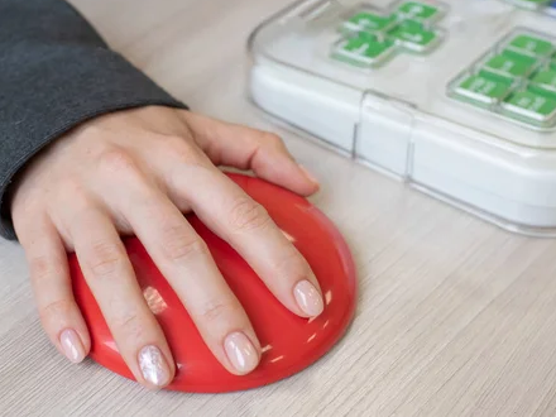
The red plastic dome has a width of 11.8 centimetres.
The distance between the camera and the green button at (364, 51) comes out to 62.4 centimetres.
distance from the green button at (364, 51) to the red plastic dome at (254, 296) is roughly 17.3 centimetres
